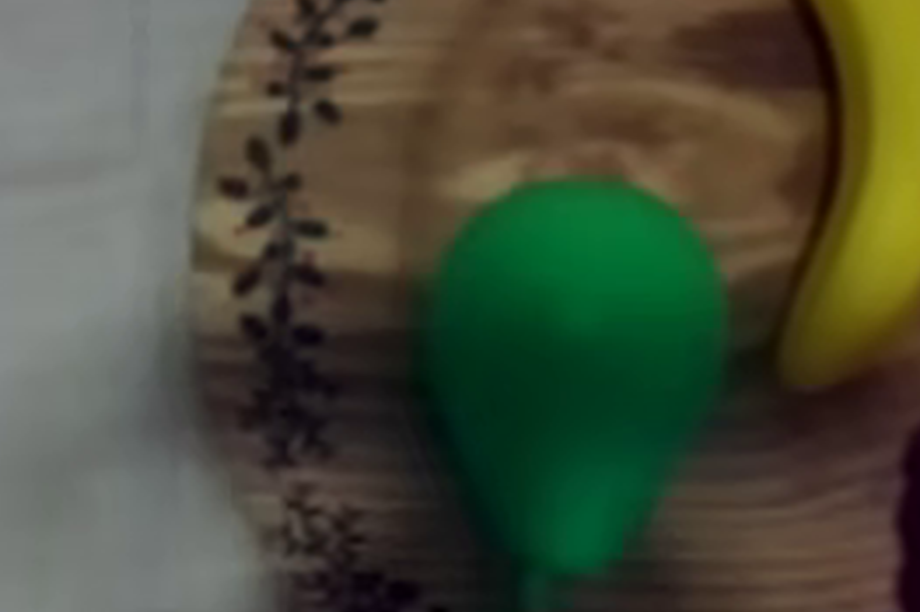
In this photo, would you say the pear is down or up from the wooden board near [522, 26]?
down
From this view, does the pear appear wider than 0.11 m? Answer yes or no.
no
